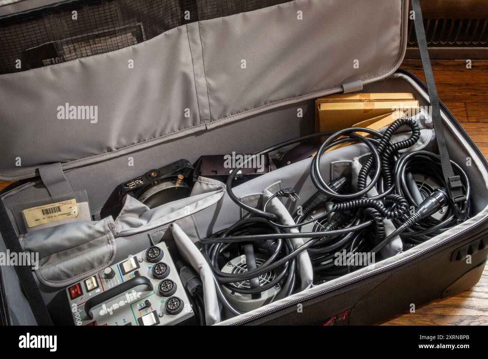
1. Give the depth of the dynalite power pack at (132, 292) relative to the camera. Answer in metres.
approximately 1.167 metres
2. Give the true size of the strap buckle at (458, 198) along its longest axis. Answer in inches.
approximately 3.3 inches
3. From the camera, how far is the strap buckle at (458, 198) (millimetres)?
approximately 1234 millimetres
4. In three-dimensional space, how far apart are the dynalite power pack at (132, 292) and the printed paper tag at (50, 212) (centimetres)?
approximately 25.2 centimetres
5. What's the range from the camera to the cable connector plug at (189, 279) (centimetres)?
approximately 120.2 centimetres
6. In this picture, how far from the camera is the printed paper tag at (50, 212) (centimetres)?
approximately 129.0 centimetres
